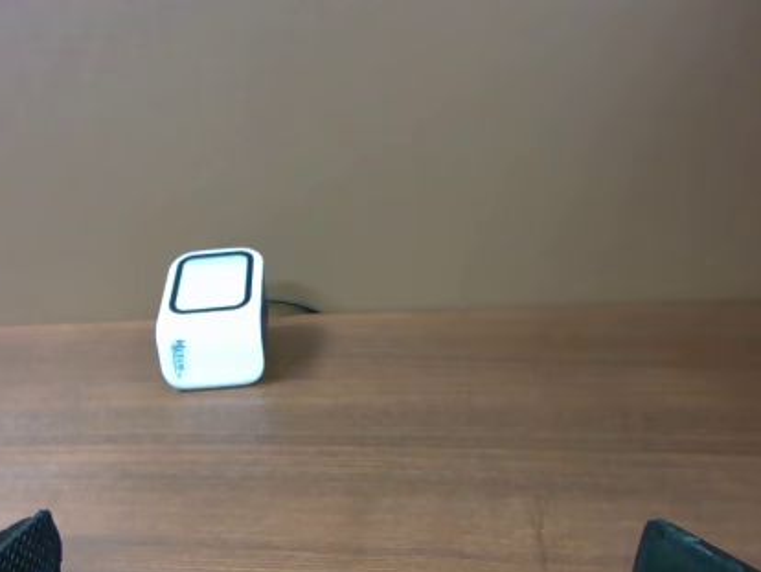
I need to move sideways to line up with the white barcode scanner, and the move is 11 cm left.
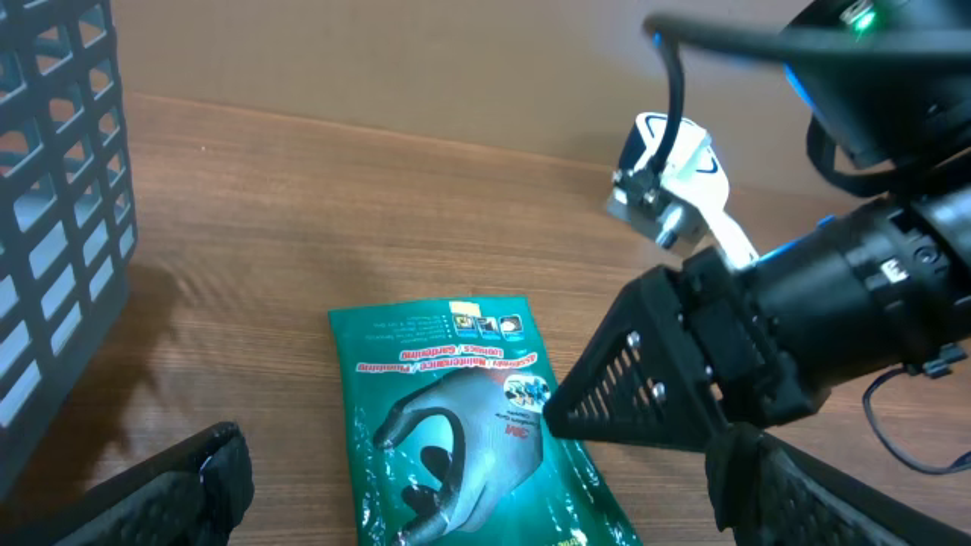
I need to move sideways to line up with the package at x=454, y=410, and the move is 2 cm left.
